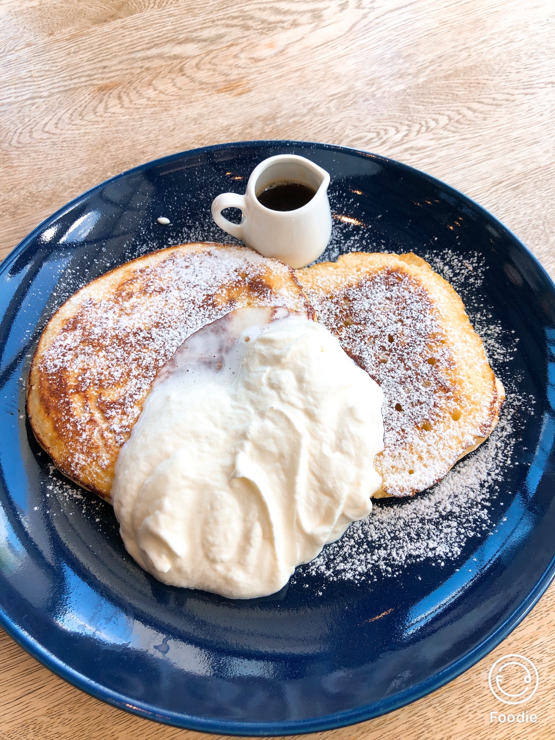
Depth reading at the white ceramic creamer jug?
Answer: 0.325 m from the camera.
Less than 0.2 m between the lens and the dark maple syrup?
Answer: no
The spot at column 537, row 514 or the spot at column 184, row 56, farther from camera?
Answer: That's the spot at column 184, row 56.
the golden brown pancake located at column 134, row 345 or the spot at column 275, row 101 nearer to camera
Answer: Going with the golden brown pancake located at column 134, row 345.
Distance of the spot at column 325, row 425 from the lens?
Answer: Around 0.283 m.
how far between the golden brown pancake located at column 134, row 345 and the white ceramic creamer jug located at column 281, row 225
Answer: Close to 0.093 m.
Quick check: how far is the dark maple syrup located at column 285, row 195 from the spot at column 184, row 56?
Answer: Estimated: 0.148 m.
